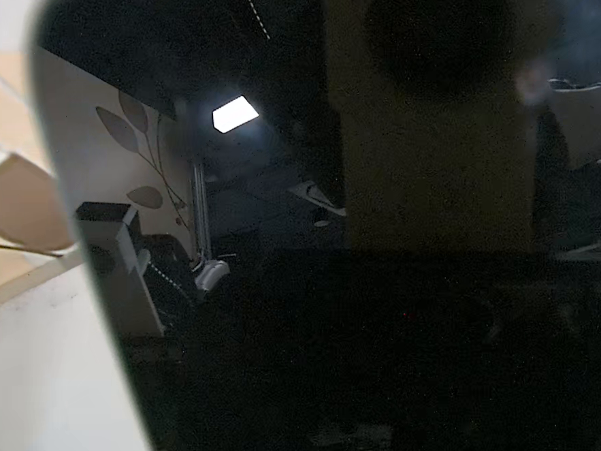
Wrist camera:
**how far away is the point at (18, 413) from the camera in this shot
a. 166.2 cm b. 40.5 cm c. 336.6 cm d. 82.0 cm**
b. 40.5 cm

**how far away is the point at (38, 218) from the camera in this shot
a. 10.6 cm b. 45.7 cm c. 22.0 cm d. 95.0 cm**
b. 45.7 cm

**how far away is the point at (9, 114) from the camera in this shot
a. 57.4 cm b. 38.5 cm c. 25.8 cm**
b. 38.5 cm

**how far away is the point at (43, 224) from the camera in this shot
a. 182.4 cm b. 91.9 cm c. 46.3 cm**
c. 46.3 cm

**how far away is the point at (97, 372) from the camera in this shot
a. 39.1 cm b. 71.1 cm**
a. 39.1 cm

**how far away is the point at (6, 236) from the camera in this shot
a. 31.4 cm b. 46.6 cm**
b. 46.6 cm

